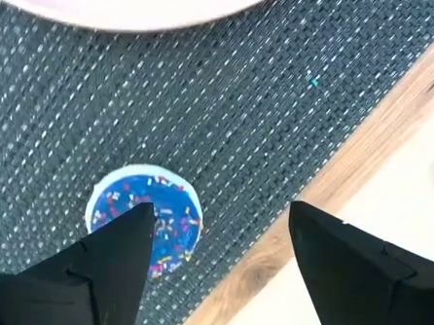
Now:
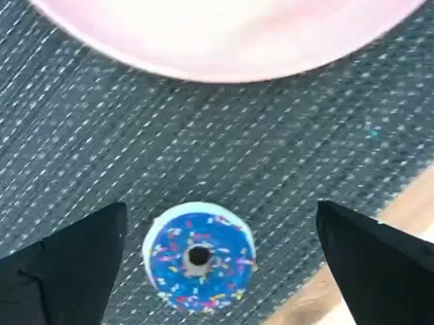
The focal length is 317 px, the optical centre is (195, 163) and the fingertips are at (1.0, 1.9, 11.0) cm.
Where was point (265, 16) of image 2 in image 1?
out of view
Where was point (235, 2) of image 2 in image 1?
out of view
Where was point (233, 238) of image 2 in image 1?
[176, 199]
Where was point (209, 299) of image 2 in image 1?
[157, 262]
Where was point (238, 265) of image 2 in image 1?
[183, 225]
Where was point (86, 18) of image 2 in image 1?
out of view
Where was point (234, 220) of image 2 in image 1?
[176, 180]
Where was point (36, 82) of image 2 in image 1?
out of view
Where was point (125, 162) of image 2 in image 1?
[59, 129]
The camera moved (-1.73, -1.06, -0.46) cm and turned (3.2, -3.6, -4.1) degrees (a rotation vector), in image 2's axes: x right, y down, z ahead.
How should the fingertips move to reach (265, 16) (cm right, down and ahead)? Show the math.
In image 1: out of view, so can't triangulate
Depth: about 13.0 cm
Right of the camera = (x - centre x) * depth / focal length = (265 - 195) * 13.0 / 317 = 2.9 cm
Down from the camera = (y - centre y) * depth / focal length = (16 - 163) * 13.0 / 317 = -6.0 cm
Offset = (right, down, depth) - fingertips = (2.9, -6.0, 13.0) - (1.0, 1.9, 11.0) = (1.9, -7.9, 2.0) cm
Between the fingers? no
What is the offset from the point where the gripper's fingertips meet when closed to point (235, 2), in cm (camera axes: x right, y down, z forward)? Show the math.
In image 1: out of view, so can't triangulate
Depth: about 13.0 cm
Right of the camera = (x - centre x) * depth / focal length = (235 - 195) * 13.0 / 317 = 1.6 cm
Down from the camera = (y - centre y) * depth / focal length = (2 - 163) * 13.0 / 317 = -6.6 cm
Offset = (right, down, depth) - fingertips = (1.6, -6.6, 13.0) - (1.0, 1.9, 11.0) = (0.6, -8.5, 2.0) cm
Between the fingers? no
